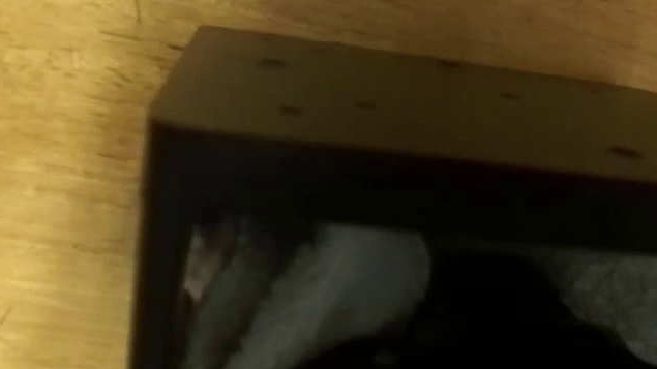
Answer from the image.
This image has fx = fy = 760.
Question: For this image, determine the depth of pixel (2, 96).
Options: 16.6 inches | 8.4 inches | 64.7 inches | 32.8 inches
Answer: 8.4 inches

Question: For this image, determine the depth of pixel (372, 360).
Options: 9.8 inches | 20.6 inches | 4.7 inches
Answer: 4.7 inches

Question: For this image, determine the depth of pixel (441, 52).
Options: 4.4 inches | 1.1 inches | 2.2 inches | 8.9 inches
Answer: 8.9 inches

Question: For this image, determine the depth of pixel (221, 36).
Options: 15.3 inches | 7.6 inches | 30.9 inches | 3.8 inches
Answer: 7.6 inches

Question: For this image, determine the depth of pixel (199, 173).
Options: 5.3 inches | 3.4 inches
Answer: 3.4 inches

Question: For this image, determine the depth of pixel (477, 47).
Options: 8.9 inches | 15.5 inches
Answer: 8.9 inches

